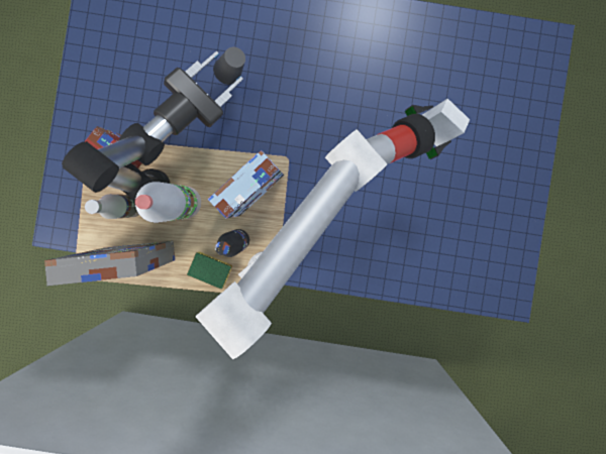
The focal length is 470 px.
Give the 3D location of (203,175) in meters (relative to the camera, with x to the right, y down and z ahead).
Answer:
(-0.266, -0.140, 1.250)

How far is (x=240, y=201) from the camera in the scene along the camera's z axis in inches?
40.90

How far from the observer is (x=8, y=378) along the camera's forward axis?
128.2 centimetres

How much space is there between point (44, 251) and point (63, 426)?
1.162 metres

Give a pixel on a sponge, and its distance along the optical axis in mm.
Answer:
(209, 269), 1234 mm

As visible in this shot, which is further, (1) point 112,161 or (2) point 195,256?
(2) point 195,256

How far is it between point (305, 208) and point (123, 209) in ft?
1.912

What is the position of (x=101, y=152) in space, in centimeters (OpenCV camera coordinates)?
(-36.8, -13.7, 85.8)

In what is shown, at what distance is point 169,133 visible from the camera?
3.406 feet

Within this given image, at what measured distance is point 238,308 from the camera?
654 mm

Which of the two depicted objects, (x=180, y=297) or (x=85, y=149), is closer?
(x=85, y=149)

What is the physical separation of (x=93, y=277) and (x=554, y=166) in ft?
6.110

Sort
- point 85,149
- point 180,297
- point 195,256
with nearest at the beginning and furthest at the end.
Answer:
point 85,149 → point 195,256 → point 180,297

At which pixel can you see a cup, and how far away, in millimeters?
[229, 66], 1069 millimeters

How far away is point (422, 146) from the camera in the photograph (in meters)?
0.851

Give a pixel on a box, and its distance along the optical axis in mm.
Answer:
[109,262], 987 mm

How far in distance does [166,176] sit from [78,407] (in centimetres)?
60.9

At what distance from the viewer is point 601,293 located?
2015mm

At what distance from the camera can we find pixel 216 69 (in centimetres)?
111.7

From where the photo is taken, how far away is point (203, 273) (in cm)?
123.5
